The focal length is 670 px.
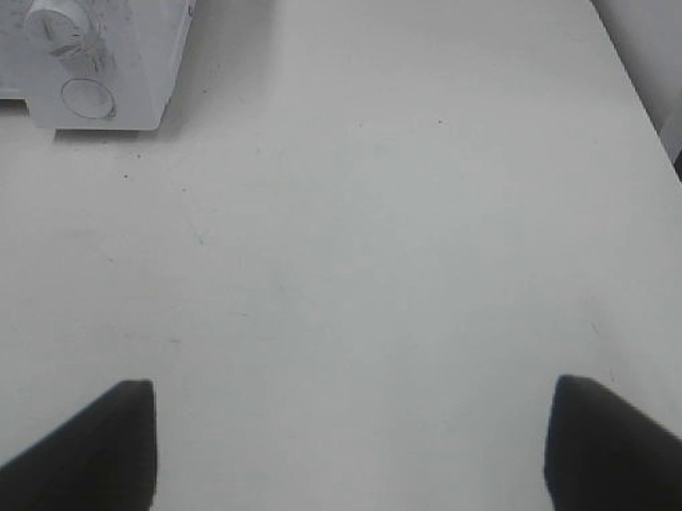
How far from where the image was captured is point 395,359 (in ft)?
1.333

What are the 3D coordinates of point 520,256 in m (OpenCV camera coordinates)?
(0.125, 0.000, 0.461)

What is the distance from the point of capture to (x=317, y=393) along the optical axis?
1.283ft

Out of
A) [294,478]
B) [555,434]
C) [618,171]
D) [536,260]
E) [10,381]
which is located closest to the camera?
[555,434]

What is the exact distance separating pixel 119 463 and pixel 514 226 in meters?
0.412

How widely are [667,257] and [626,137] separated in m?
0.129

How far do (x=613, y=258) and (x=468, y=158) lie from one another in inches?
5.28

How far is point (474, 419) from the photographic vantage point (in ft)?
1.252

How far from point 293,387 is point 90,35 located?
0.270 metres

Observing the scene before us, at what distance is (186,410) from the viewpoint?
385 millimetres

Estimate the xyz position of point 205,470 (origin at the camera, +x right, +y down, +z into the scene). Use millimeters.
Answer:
(-73, 115, 363)

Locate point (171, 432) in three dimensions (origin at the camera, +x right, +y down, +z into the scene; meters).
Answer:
(-0.094, 0.099, 0.376)

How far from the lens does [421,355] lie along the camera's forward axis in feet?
1.340

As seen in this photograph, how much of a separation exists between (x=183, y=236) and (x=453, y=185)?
0.203 m

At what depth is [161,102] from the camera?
20.21 inches

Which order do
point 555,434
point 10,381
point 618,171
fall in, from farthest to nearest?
point 618,171, point 10,381, point 555,434

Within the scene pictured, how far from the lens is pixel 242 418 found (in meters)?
0.382

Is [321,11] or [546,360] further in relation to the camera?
[321,11]

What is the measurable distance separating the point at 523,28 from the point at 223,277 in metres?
0.402

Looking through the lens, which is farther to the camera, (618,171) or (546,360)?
(618,171)

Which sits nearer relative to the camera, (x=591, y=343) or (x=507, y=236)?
(x=591, y=343)

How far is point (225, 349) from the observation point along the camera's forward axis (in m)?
0.411

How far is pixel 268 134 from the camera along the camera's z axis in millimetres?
540
